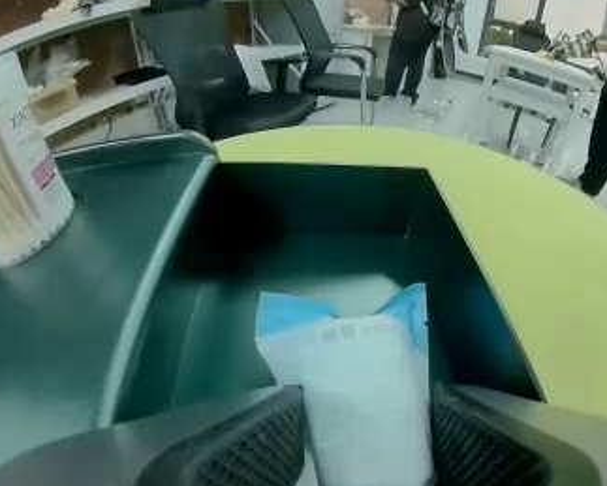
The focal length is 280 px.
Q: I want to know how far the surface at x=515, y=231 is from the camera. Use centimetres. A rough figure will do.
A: Its depth is about 21 centimetres.
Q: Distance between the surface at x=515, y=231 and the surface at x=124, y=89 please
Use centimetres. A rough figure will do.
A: Around 184 centimetres.
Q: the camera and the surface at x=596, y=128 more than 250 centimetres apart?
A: no
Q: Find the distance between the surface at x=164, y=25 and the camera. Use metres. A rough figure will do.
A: Roughly 1.18 metres from the viewpoint.
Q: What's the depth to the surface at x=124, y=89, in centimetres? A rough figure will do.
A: That's 138 centimetres.
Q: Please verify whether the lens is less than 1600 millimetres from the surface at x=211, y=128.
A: yes
